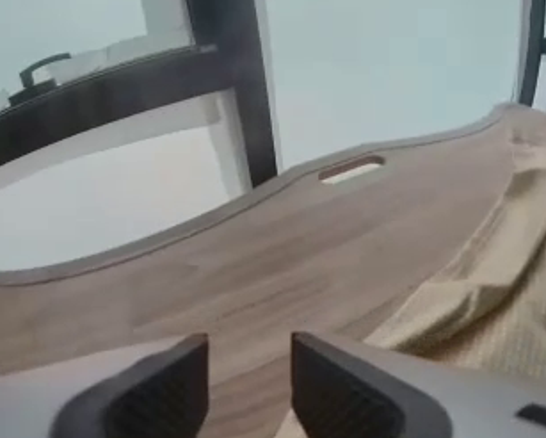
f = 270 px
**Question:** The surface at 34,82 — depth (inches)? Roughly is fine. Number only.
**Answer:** 16

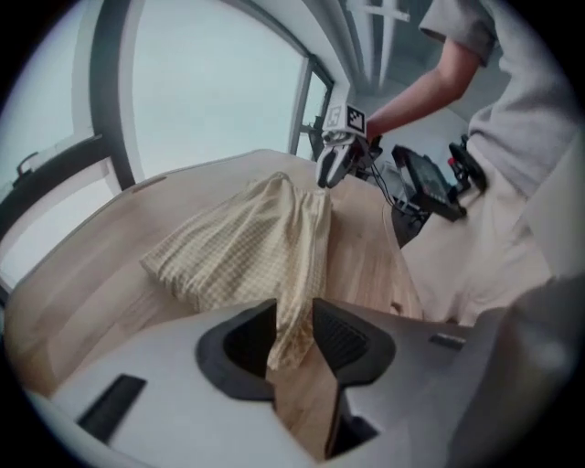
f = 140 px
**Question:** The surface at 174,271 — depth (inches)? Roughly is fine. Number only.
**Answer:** 5

